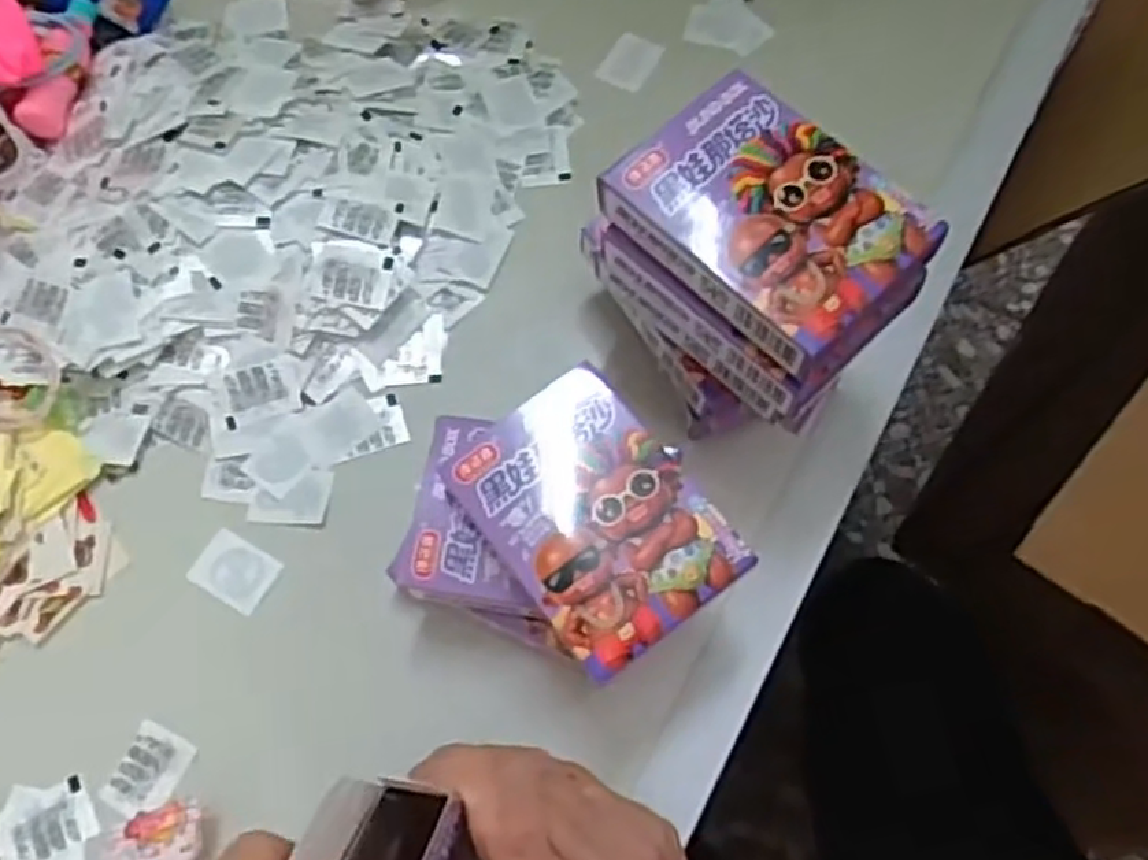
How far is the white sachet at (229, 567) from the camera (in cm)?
38.7
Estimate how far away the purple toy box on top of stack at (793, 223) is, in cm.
32.2
